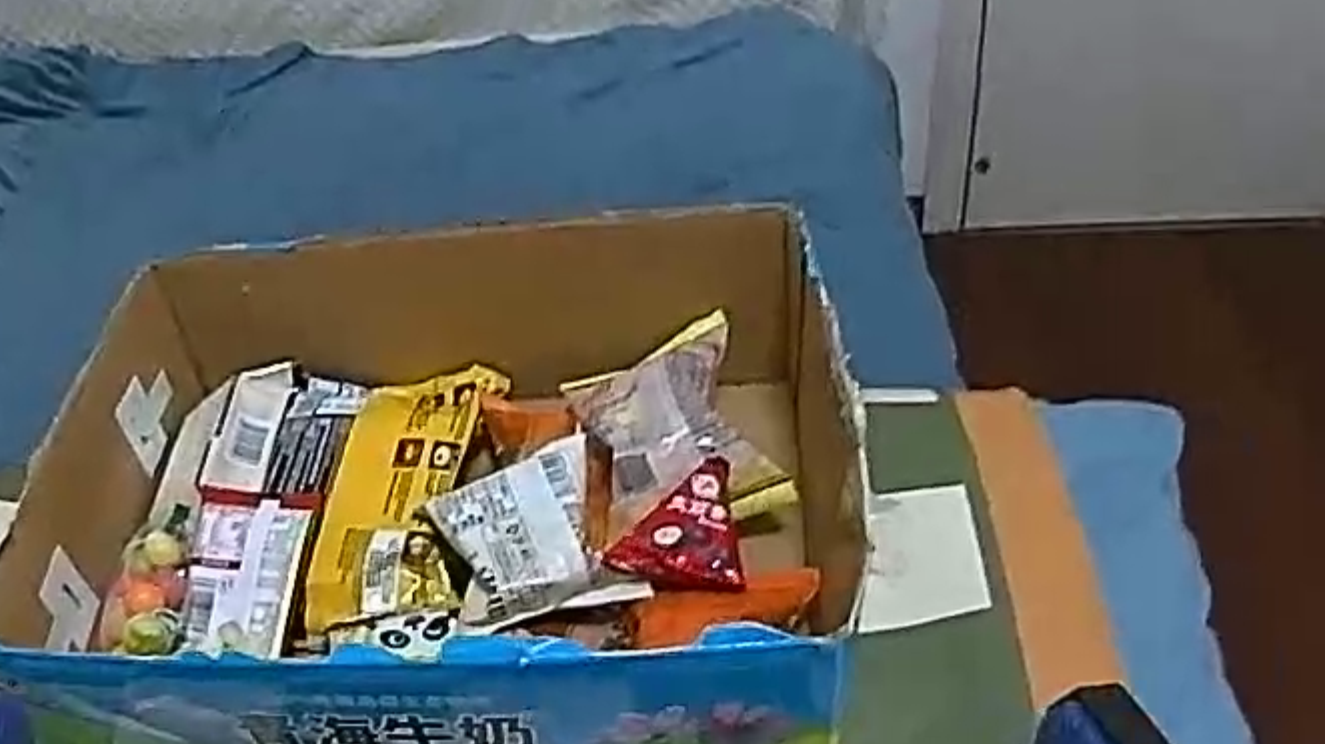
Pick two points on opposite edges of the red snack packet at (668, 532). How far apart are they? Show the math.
Physical size ≈ 5.0 cm
Endpoints: (614, 542), (733, 522)
Size in pixels = √((733 - 614)² + (542 - 522)²) = 121 px
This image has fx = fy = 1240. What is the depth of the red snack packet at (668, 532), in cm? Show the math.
Depth = focal length · physical size / size in pixels = 1240 · 5.0 / 121 = 51.2 cm
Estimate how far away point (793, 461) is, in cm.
59.2
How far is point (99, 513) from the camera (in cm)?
55.7
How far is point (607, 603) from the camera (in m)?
0.505
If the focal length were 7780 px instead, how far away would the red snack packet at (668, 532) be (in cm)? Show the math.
Depth = focal length · physical size / size in pixels = 7780 · 5.0 / 121 = 321.5 cm
